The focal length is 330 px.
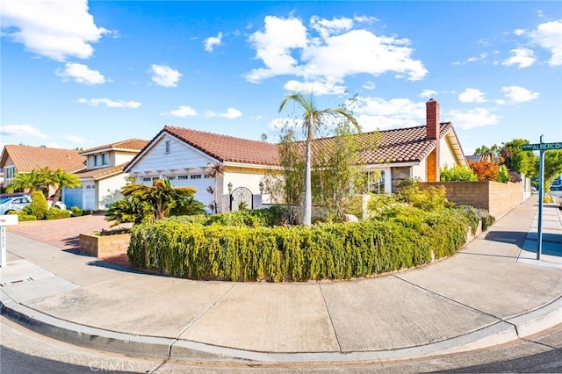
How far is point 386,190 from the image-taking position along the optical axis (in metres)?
14.9

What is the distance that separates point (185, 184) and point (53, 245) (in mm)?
7601

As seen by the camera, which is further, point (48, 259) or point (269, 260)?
point (48, 259)

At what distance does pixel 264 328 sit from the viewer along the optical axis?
15.0 ft

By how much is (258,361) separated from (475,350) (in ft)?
8.92

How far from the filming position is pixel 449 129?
721 inches

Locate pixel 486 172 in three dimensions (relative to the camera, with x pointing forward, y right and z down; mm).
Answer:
(20766, 12849, -908)

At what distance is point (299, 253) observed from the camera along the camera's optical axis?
6.61 metres

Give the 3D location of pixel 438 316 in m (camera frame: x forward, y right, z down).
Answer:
(4.92, 2.34, 1.92)

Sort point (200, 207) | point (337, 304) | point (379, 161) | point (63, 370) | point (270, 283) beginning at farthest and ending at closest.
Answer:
1. point (379, 161)
2. point (200, 207)
3. point (270, 283)
4. point (337, 304)
5. point (63, 370)

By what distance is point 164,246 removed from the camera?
721cm

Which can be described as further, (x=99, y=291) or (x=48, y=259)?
(x=48, y=259)

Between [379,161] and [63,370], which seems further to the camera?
[379,161]

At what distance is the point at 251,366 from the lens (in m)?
3.86

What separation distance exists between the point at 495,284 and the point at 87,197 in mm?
26689

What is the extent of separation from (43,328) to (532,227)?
53.1 feet

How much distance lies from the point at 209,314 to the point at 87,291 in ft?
9.38

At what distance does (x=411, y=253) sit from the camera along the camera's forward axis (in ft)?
24.3

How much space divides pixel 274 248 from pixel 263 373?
121 inches

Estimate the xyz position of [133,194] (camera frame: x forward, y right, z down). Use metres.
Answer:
(10.59, -4.70, 0.24)

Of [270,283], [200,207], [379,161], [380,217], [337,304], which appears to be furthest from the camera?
[379,161]

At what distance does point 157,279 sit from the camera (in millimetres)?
6953

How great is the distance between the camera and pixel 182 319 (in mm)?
4871
